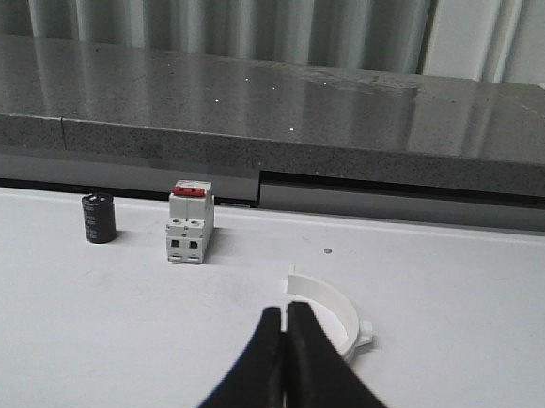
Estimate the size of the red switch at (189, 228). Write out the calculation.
Real span ≈ 8.3 cm
Edges: (189, 180), (189, 262)
Span in the image = 262 - 180 = 82 px
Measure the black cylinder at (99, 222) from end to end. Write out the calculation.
Real span ≈ 5.4 cm
Edges: (96, 192), (102, 243)
Span in the image = sqrt((102 - 96)^2 + (243 - 192)^2) = 51 px
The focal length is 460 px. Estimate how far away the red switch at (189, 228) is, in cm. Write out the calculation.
Depth = focal length * real span / span in the image = 460 * 8.3 / 82 = 46.6 cm
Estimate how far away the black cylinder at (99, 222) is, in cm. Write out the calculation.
Depth = focal length * real span / span in the image = 460 * 5.4 / 51 = 48.7 cm
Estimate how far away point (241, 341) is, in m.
0.38
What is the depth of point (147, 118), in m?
0.57
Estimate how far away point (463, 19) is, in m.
1.04
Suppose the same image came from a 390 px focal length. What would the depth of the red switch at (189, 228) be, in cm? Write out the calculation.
Depth = focal length * real span / span in the image = 390 * 8.3 / 82 = 39.5 cm
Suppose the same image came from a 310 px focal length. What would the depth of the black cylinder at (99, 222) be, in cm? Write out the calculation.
Depth = focal length * real span / span in the image = 310 * 5.4 / 51 = 32.8 cm
